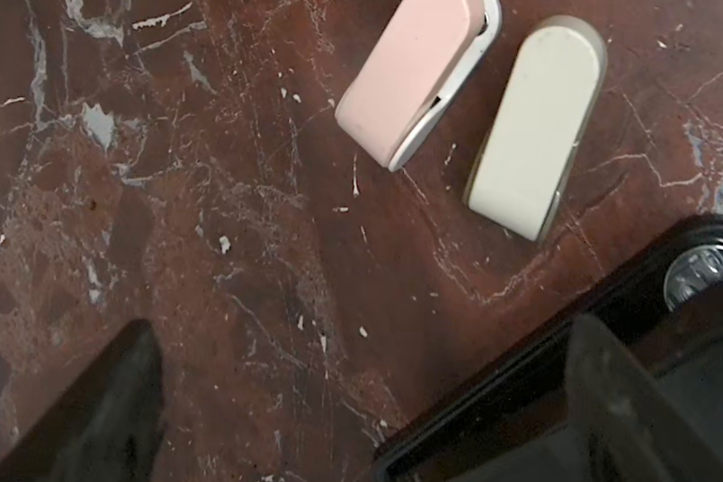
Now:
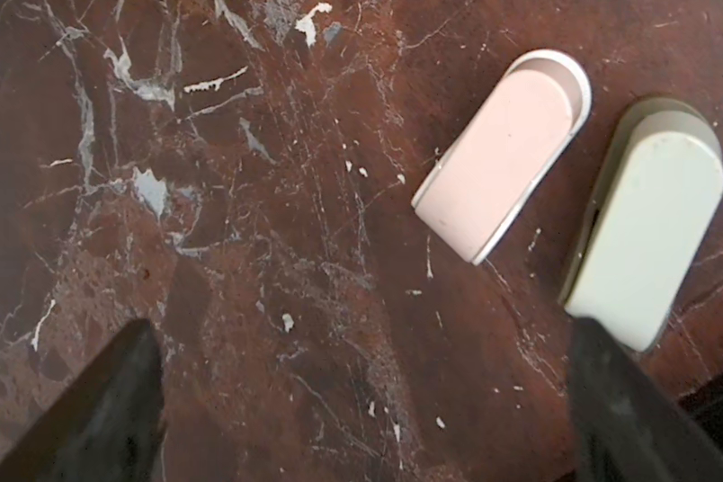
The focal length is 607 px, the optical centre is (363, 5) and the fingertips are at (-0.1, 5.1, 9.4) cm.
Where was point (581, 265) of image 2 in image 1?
[479, 161]
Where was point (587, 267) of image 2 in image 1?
[483, 160]
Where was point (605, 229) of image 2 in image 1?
[497, 124]
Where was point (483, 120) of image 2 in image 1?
[391, 30]
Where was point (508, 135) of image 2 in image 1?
[412, 39]
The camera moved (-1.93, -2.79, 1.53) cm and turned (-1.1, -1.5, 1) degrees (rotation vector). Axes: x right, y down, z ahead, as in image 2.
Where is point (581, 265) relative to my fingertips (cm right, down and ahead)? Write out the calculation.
Same point in image 1: (479, 161)
Lens distortion: small
Corrected for the turn = (479, 161) rotated by (1.1, 1.5, -1) degrees = (498, 147)
Disparity in y = 147 − 265 = -118 px
Pixels from centre = 147 − 5 = 142 px
Depth = (focal length × move down − pixels from centre × move ahead) / disparity = (607 × (-2.79) − 142 × 1.53) / (-118) = (-1693.53 − 217.26) / (-118) = -1910.79 / (-118) = 16.2 cm
Right of the camera ≈ 5.8 cm
Down from the camera ≈ 6.5 cm
Offset = (right, down, depth) − fingertips = (5.8, 6.5, 16.2) − (-0.1, 5.1, 9.4) = (5.9, 1.4, 6.8) cm
Would closing now pinch that exact spot? no
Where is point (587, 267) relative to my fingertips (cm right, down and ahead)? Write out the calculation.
Same point in image 1: (483, 160)
Lens distortion: small
Corrected for the turn = (483, 160) rotated by (1.1, 1.5, -1) degrees = (502, 146)
Disparity in y = 146 − 267 = -121 px
Pixels from centre = 146 − 5 = 141 px
Depth = (focal length × move down − pixels from centre × move ahead) / disparity = (607 × (-2.79) − 141 × 1.53) / (-121) = (-1693.53 − 215.73) / (-121) = -1909.26 / (-121) = 15.8 cm
Right of the camera ≈ 5.8 cm
Down from the camera ≈ 6.4 cm
Offset = (right, down, depth) − fingertips = (5.8, 6.4, 15.8) − (-0.1, 5.1, 9.4) = (5.9, 1.3, 6.4) cm
Would closing now pinch that exact spot? no
